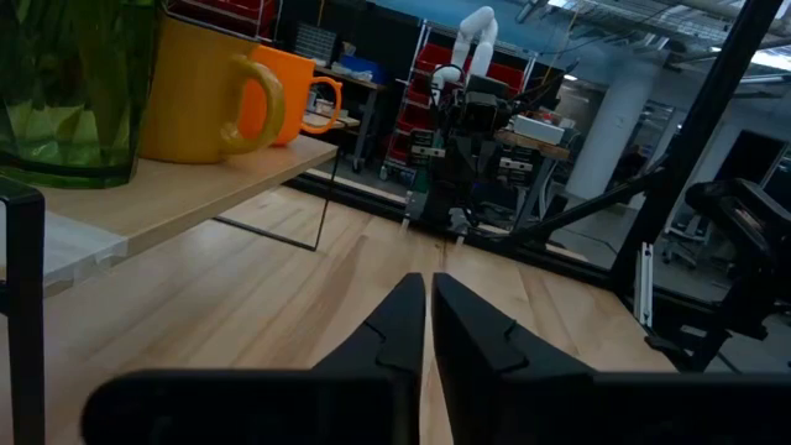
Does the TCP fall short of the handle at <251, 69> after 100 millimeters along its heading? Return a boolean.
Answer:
true
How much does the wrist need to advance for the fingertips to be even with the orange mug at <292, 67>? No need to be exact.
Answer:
0.31 meters
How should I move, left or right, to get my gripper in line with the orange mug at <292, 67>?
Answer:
left
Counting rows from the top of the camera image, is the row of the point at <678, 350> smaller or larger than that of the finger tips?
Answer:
larger
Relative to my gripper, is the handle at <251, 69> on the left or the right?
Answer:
left
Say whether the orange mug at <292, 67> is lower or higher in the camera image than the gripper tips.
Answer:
higher
